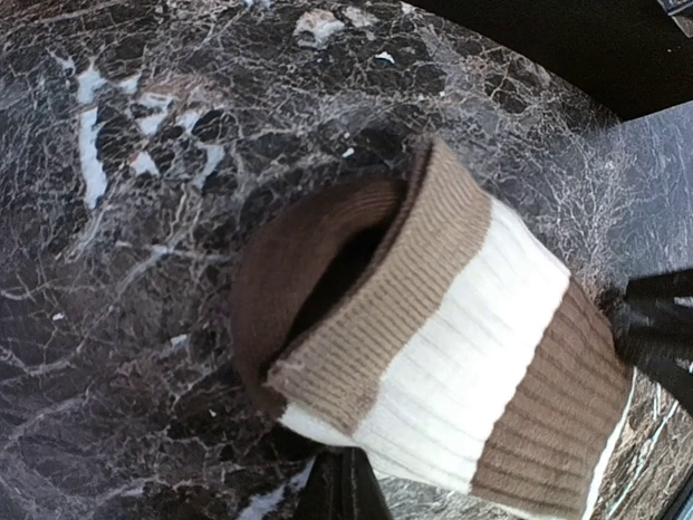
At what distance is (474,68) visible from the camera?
0.385 feet

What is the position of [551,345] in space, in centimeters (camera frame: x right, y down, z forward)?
(6.8, 2.8, 11.2)

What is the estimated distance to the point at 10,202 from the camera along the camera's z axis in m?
0.070

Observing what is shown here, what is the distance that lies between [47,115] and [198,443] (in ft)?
0.308

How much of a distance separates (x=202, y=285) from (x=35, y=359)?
0.049m

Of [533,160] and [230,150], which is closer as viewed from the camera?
[230,150]

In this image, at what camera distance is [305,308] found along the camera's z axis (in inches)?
3.29

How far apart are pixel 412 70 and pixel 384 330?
0.079 metres

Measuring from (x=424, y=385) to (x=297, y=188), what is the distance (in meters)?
0.060

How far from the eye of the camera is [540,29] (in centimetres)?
10.8

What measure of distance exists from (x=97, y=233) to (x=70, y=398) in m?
0.042

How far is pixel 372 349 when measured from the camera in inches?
3.48

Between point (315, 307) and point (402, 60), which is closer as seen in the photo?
point (315, 307)

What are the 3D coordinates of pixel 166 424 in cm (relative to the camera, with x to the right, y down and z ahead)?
(-4.4, 4.1, 8.2)

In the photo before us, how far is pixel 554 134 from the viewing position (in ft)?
0.424

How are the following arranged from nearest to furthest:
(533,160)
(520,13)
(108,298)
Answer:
(108,298)
(520,13)
(533,160)

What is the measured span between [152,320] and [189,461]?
0.123ft

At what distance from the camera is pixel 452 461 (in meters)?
0.096

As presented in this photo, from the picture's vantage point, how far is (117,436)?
3.04 inches

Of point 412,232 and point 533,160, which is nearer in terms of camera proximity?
point 412,232

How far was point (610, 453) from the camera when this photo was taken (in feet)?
0.461

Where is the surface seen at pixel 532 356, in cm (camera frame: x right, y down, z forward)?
(5.9, 3.0, 10.9)

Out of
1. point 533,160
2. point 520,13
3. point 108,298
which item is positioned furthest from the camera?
point 533,160
